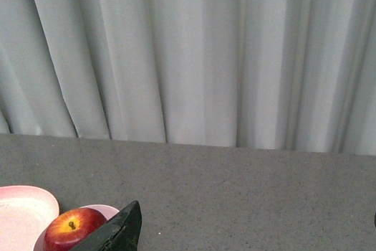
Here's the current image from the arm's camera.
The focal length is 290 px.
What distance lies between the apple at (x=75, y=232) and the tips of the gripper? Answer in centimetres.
About 33.4 cm.

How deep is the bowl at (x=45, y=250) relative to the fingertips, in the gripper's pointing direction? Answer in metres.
About 0.161 m.

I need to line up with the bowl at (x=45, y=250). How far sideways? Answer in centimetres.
Left: 23.8 cm.

